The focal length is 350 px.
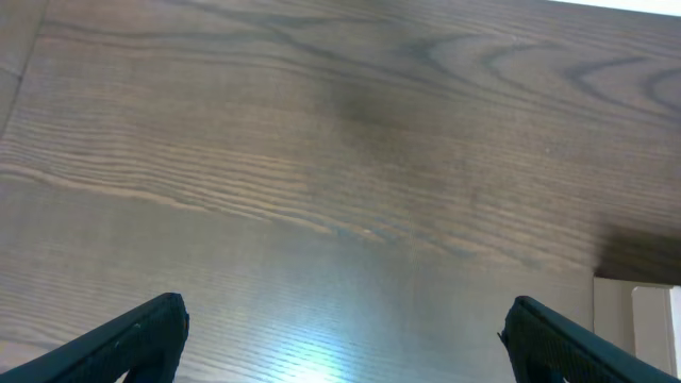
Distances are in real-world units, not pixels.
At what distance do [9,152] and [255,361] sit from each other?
1.376 ft

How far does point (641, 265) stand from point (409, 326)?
28.1cm

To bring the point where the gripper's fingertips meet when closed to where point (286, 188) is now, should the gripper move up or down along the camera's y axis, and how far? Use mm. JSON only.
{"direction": "up", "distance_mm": 37}

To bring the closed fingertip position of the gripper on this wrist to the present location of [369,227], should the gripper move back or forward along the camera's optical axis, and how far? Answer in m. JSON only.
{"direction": "forward", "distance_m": 0.322}

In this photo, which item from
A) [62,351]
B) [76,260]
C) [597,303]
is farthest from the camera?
[76,260]

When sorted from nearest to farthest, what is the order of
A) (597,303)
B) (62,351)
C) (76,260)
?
1. (62,351)
2. (597,303)
3. (76,260)

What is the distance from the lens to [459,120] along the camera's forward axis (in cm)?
43.5

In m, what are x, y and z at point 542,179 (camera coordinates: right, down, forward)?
(0.244, -0.015, 0.420)

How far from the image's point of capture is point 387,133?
0.43m

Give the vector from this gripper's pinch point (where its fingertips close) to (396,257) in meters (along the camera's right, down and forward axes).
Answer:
(0.065, 0.045, 0.315)

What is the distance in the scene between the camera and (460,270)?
40.5 cm

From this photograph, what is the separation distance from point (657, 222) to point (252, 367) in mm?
505

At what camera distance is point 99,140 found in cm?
44.5

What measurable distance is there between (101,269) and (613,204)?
0.63 metres

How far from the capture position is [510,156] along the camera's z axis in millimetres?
425

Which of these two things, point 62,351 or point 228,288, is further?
point 228,288

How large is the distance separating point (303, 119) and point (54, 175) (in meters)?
0.33

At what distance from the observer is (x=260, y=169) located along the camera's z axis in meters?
0.43

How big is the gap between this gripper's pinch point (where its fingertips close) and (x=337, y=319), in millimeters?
327

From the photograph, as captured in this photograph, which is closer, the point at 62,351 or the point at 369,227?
the point at 62,351

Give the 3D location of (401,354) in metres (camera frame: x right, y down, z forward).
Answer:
(0.068, 0.186, 0.392)

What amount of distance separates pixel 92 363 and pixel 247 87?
431 millimetres

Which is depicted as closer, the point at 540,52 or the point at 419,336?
the point at 419,336

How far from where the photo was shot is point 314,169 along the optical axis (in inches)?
16.95

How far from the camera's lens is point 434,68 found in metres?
0.45

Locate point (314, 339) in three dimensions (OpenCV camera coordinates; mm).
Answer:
(-32, 171, 398)

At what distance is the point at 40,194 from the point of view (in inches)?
17.18
